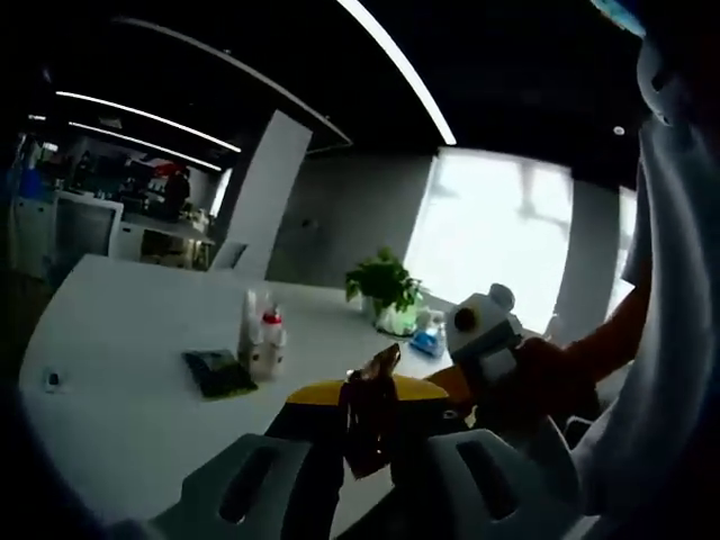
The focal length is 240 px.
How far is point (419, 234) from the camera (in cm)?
273.2
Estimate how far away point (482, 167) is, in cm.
240.0
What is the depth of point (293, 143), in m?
2.786
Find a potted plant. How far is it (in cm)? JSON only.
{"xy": [386, 286], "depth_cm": 118.9}
